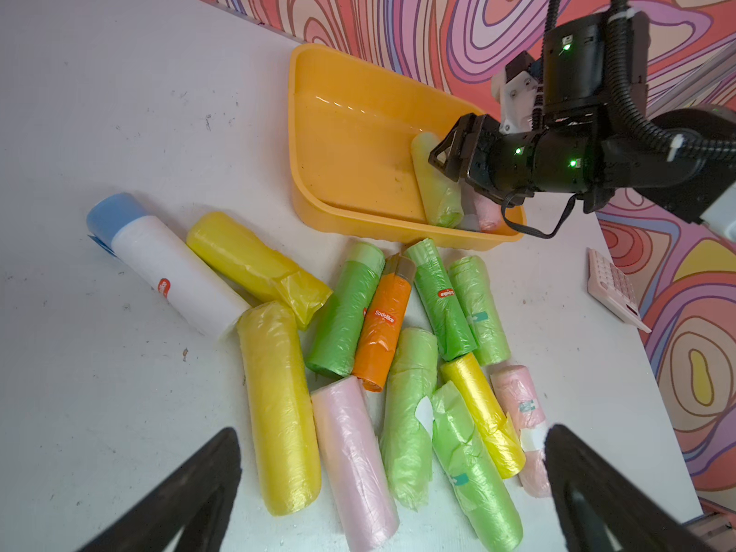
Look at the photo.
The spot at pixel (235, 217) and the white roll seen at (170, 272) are 10.2 centimeters apart.
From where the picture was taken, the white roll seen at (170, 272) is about 27.6 centimeters away.
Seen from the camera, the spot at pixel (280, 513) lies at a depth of 25.0 centimeters.
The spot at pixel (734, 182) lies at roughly 18.4 centimeters from the camera.
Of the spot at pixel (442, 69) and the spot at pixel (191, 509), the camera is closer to the spot at pixel (191, 509).
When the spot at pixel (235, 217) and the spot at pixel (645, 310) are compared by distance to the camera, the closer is the spot at pixel (235, 217).
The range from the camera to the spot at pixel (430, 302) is 38.6 centimeters.
